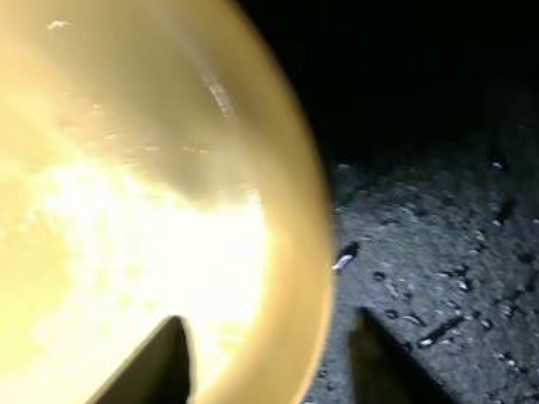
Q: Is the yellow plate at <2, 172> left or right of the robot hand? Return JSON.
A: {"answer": "left"}
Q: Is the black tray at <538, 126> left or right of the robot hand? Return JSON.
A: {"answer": "right"}
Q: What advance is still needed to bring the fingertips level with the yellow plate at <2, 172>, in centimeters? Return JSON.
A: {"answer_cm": 3.2}
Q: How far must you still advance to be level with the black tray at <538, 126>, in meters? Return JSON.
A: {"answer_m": 0.028}
